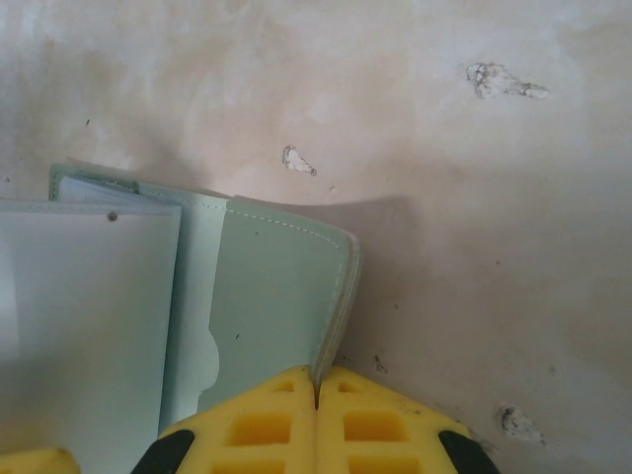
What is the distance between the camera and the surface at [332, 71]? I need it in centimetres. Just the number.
10.0

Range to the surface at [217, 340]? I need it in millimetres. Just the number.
117

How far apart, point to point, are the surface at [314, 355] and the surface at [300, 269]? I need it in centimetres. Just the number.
2.2

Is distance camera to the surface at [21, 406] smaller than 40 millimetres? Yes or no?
no

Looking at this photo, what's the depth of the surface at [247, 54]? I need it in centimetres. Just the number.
11.5

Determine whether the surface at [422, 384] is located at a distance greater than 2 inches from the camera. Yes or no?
yes

